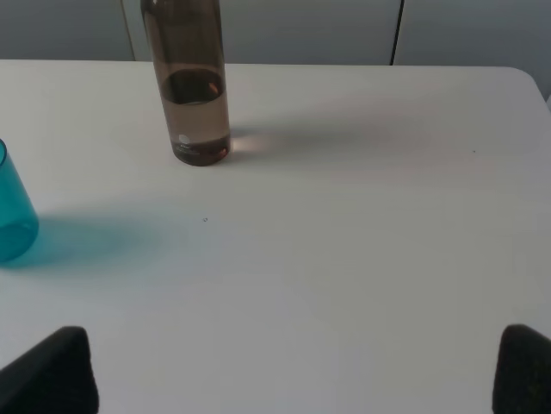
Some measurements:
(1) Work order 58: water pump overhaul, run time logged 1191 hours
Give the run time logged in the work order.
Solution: 1191 hours
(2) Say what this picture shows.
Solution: A gripper's view of a white table with a see-through brown container and a see-through teal one on it.
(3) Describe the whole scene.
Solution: A white tabletop fills most of the view, with a translucent brown bottle holding some liquid near the back and a translucent teal cup at the left edge. Grey panels are visible behind the table. Two dark gripper fingers show at the bottom corners.
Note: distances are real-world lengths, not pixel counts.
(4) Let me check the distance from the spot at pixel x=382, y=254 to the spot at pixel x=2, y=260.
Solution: 33.3 cm.
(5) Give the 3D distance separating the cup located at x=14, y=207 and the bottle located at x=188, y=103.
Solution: 17.4 cm.
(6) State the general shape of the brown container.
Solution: It is a tall cylinder.
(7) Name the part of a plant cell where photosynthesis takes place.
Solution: Photosynthesis takes place in the chloroplasts.
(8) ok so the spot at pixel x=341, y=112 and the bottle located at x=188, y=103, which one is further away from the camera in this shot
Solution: The spot at pixel x=341, y=112.
